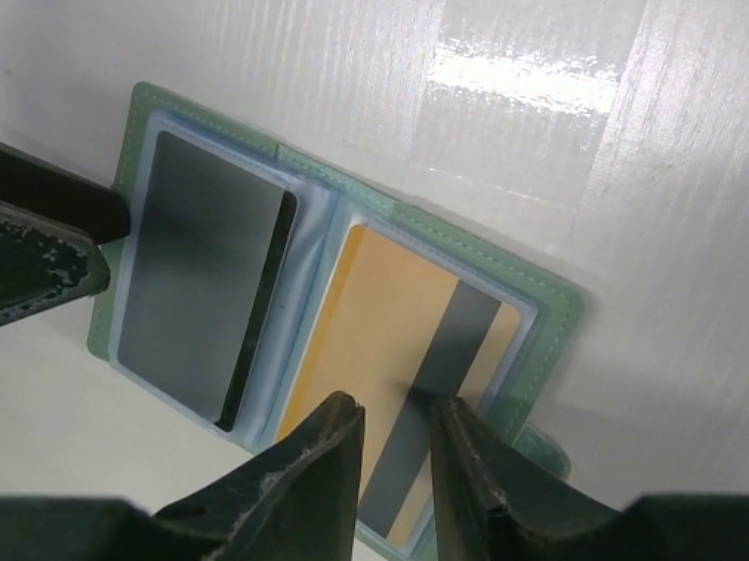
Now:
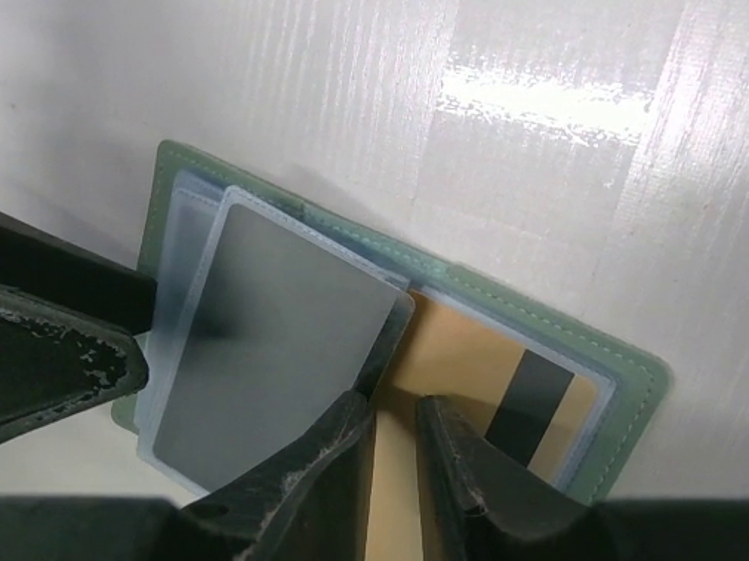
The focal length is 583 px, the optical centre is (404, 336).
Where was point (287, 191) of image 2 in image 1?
[288, 155]
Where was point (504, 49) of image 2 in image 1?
[491, 23]
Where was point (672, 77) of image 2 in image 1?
[641, 50]
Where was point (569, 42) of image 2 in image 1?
[550, 17]
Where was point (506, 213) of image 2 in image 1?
[493, 174]
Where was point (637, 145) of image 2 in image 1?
[610, 112]
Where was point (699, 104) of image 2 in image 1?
[664, 75]
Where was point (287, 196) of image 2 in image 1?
[288, 159]
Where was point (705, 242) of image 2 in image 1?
[668, 198]
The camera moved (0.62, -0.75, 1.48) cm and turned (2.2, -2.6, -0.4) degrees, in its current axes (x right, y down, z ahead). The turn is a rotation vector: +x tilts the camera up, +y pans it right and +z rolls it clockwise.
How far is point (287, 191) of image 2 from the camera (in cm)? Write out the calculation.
Match in image 1: (288, 155)
Lens distortion: small
Without the rotation = (288, 155) rotated by (-2.2, 2.6, 0.4) degrees = (318, 180)
Parallax in x = 318 - 287 = 31 px
Pixels from centre = 318 - 404 = -86 px
Depth = (focal length * move right - pixels from centre * move ahead) / parallax = (583 * 0.62 - (-86) * 1.48) / 31 = (361.46 - (-127.28)) / 31 = 488.74 / 31 = 15.8 cm
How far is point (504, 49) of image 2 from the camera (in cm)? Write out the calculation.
Match in image 1: (491, 23)
Lens distortion: small
Without the rotation = (491, 23) rotated by (-2.2, 2.6, 0.4) degrees = (518, 50)
Parallax in x = 518 - 504 = 14 px
Pixels from centre = 518 - 404 = 114 px
Depth = (focal length * move right - pixels from centre * move ahead) / parallax = (583 * 0.62 - 114 * 1.48) / 14 = (361.46 - 168.72) / 14 = 192.74 / 14 = 13.8 cm
